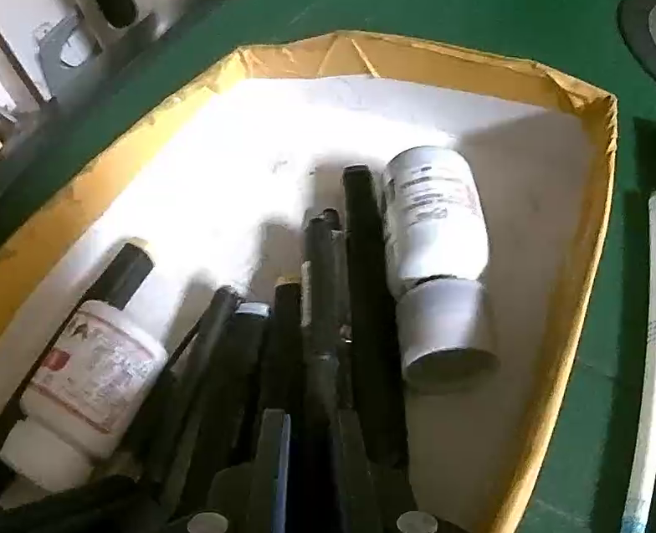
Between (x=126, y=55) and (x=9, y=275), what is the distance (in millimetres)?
231

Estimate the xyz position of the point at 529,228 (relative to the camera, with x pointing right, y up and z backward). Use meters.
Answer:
(0.075, 0.015, -0.184)

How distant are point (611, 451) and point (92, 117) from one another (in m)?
0.33

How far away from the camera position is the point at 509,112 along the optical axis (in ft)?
0.64

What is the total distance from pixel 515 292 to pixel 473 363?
0.147 ft

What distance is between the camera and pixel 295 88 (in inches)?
9.66

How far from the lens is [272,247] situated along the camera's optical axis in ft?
0.66

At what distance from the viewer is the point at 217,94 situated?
0.24 m

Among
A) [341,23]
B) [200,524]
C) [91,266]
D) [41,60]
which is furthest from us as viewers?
[41,60]

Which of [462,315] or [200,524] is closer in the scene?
[200,524]

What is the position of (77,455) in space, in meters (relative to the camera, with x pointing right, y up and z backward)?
(-0.075, -0.056, -0.135)

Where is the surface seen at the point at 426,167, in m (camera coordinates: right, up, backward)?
(0.032, 0.033, -0.166)

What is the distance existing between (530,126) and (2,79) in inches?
79.36

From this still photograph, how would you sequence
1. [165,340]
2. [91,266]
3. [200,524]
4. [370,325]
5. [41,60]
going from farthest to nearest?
[41,60], [91,266], [165,340], [370,325], [200,524]

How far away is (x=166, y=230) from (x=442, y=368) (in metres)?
0.13

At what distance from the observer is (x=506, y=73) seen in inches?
7.20

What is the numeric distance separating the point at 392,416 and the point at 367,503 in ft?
0.18

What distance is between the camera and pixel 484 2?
295mm

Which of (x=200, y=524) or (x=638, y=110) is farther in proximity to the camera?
(x=638, y=110)

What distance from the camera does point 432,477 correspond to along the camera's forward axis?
0.14 metres

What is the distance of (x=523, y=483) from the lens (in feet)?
0.29

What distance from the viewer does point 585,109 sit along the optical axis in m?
0.17

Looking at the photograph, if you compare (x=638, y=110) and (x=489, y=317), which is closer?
(x=489, y=317)
